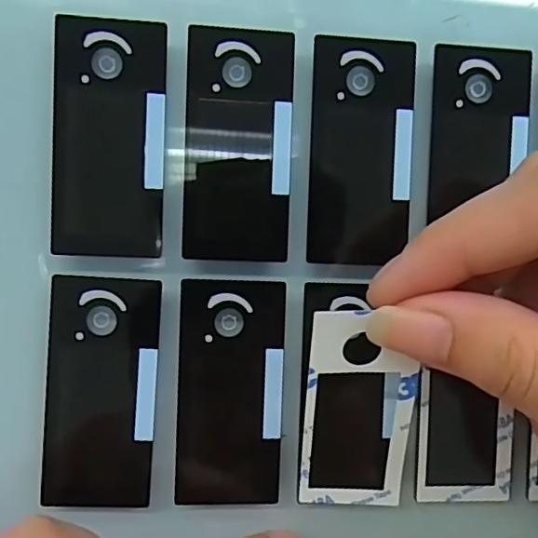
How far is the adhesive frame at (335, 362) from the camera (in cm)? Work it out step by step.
Edge pixels: (368, 312), (353, 504)
Real size ~ 4.9 cm
Apparent size = sqrt((368 - 353)**2 + (504 - 312)**2) = 193 px
Focal length ~ 560 px
Depth = focal length * real size / apparent size = 560 * 4.9 / 193 = 14.2 cm
